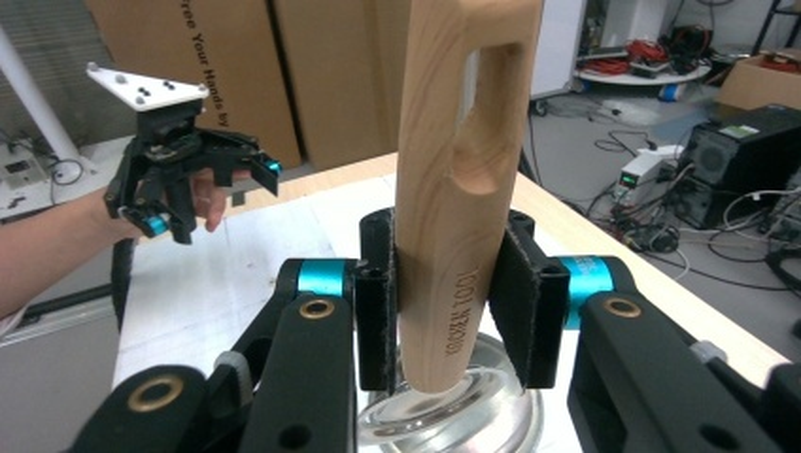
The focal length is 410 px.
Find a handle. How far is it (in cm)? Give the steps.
Location: (469, 180)
Edge pixels: (398, 187), (509, 199)
Size in pixels = sqrt((509 - 398)^2 + (199 - 187)^2) = 112 px
Physical size ≈ 2.2 cm
Distance = focal length * physical size / size in pixels = 410 * 2.2 / 112 = 8.1 cm
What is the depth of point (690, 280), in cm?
133.5
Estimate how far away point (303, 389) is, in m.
0.05
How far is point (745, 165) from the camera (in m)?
1.34
